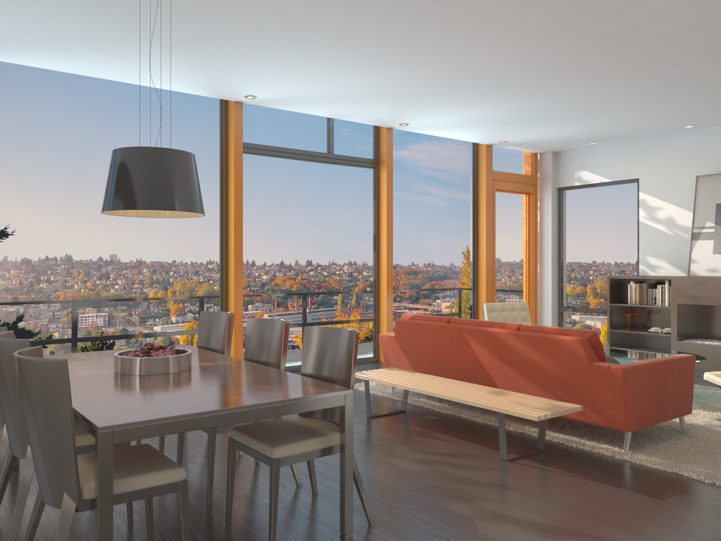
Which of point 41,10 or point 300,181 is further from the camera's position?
point 300,181

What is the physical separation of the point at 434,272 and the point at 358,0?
5293mm

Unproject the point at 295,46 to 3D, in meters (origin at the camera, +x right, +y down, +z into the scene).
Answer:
(-0.55, -1.84, 5.26)

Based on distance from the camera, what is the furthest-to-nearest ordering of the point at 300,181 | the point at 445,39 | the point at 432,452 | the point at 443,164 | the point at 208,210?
the point at 443,164 > the point at 300,181 > the point at 208,210 > the point at 445,39 > the point at 432,452

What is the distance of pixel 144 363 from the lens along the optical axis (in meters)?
3.39

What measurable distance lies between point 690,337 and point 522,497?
17.7 ft

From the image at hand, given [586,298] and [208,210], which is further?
[586,298]

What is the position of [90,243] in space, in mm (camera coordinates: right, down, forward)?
(-2710, -217, 6268)

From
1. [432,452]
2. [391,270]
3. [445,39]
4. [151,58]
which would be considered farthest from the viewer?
[391,270]

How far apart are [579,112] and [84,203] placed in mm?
5677

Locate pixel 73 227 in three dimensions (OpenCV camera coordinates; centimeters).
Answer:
(-284, -37, 617)

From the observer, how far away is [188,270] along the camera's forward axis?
22.6 ft

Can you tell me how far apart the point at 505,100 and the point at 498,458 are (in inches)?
166

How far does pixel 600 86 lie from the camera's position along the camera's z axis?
6415 mm

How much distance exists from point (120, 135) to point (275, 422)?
4320mm

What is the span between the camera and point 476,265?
9.62m

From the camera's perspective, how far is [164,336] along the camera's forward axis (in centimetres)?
672

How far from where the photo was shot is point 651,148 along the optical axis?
8.92 m

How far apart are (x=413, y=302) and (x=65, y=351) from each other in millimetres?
4588

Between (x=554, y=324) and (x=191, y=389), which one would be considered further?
(x=554, y=324)

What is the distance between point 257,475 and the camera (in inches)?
153

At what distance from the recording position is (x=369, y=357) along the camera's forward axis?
8.38 metres

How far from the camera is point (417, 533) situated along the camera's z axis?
3048 mm
